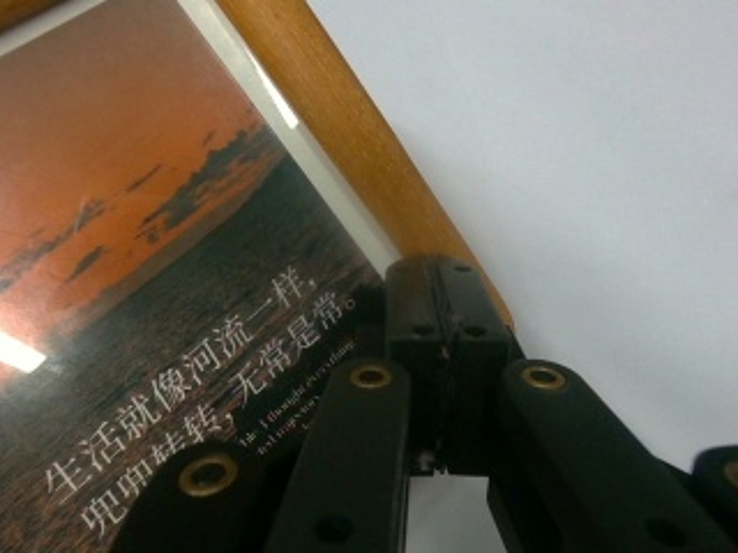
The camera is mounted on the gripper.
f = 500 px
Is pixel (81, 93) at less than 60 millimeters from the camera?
no
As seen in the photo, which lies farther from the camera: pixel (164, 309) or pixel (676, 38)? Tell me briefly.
From the camera's viewpoint, the farther of pixel (164, 309) and pixel (676, 38) is pixel (676, 38).
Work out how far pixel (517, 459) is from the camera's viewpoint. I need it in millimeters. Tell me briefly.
The camera is separated from pixel (517, 459) by 68 millimeters.
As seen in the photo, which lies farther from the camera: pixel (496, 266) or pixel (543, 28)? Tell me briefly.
Of pixel (496, 266) and pixel (543, 28), the camera is farther from pixel (543, 28).
